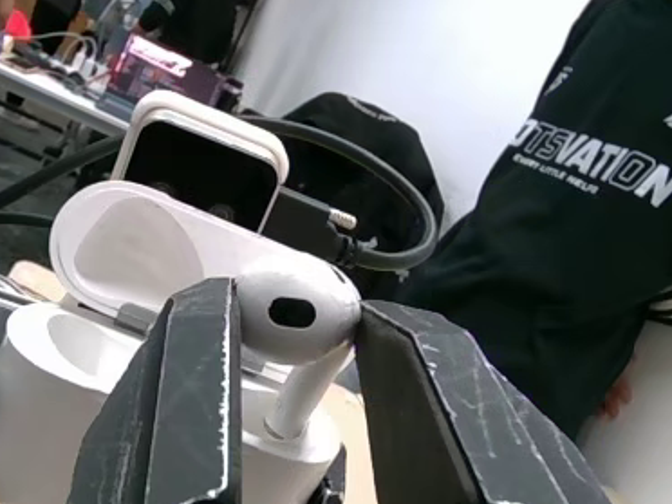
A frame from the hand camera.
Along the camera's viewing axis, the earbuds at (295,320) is 10 centimeters out.
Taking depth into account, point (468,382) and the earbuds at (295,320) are 3 centimeters apart.
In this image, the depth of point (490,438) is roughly 7 centimeters.
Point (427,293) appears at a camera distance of 96 centimeters.
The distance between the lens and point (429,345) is 8 centimeters.
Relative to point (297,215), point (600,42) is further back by 77 centimeters.
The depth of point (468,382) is 7 centimeters.
